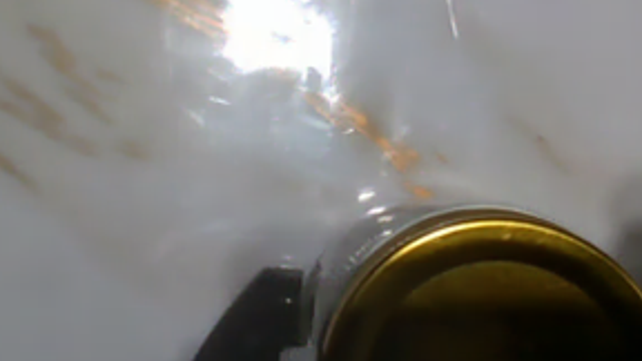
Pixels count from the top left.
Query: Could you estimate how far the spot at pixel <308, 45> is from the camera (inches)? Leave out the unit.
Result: 12.3
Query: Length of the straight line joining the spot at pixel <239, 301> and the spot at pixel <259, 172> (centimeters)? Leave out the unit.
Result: 4.1
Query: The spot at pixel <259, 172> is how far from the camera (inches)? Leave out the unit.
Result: 12.4
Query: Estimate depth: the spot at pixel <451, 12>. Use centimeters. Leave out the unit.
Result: 31.5
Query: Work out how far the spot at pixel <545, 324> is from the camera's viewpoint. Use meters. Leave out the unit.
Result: 0.205
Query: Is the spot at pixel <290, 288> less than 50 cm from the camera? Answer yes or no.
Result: Yes.
